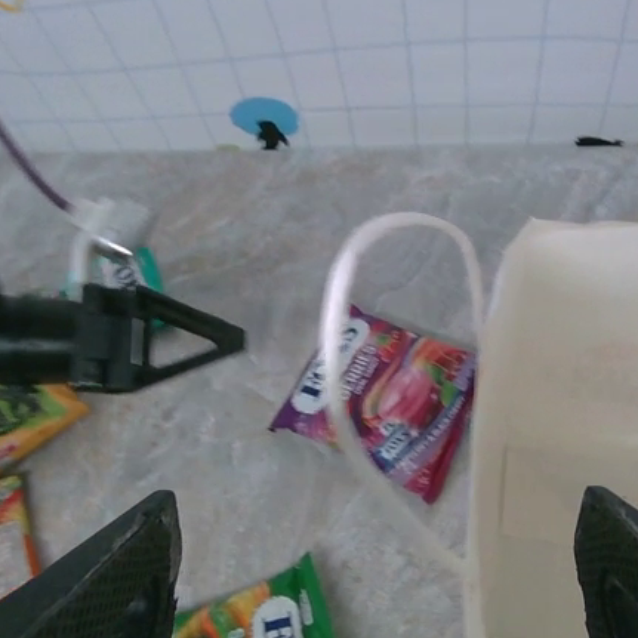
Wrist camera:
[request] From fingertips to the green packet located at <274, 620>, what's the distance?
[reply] 35.3 cm.
